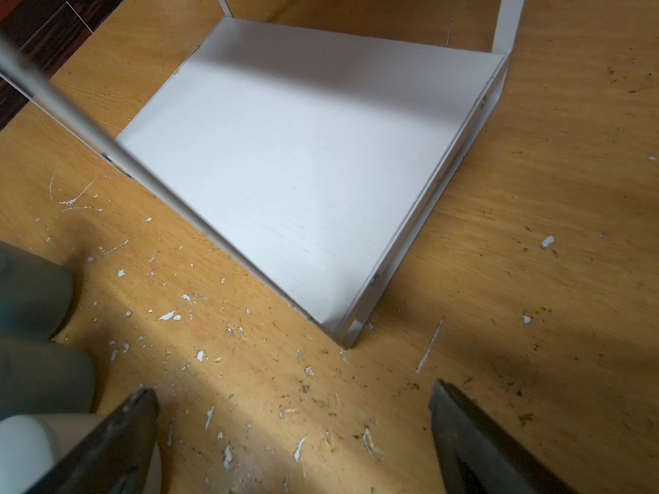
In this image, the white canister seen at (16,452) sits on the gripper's left.
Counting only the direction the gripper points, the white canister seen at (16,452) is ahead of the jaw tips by 1.7 centimetres.
